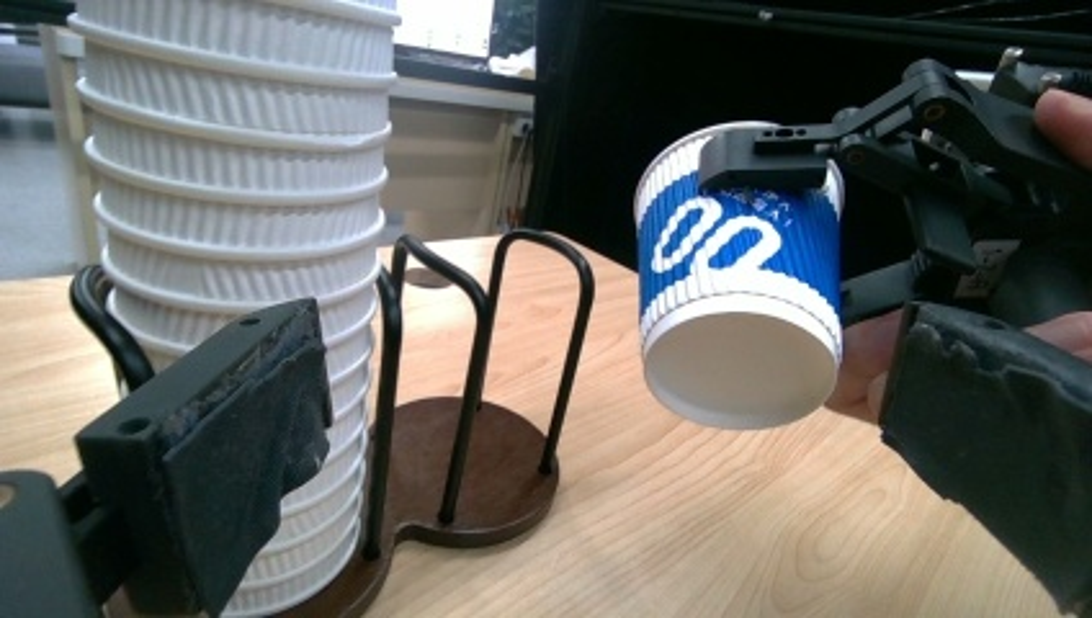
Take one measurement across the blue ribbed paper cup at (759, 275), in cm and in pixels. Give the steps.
Real size ≈ 5.9 cm
Opposite edges: (640, 275), (838, 275)
Size in the image = 838 - 640 = 198 px
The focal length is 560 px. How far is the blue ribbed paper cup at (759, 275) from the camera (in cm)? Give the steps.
Distance from the camera = focal length × real size / size in the image = 560 × 5.9 / 198 = 16.7 cm
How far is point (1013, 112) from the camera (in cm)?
16.3
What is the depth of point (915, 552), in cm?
31.7
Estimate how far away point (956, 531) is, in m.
0.342
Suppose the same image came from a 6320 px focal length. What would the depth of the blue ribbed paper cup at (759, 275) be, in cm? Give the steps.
Distance from the camera = focal length × real size / size in the image = 6320 × 5.9 / 198 = 188.3 cm
